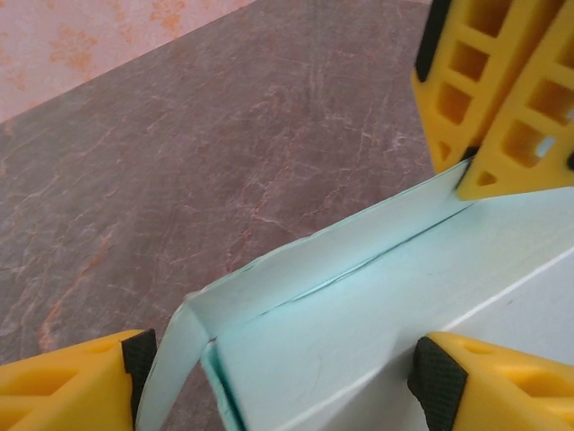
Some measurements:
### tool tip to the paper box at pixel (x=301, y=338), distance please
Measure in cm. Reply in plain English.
From the fingertips, the distance to the paper box comes to 0.7 centimetres.

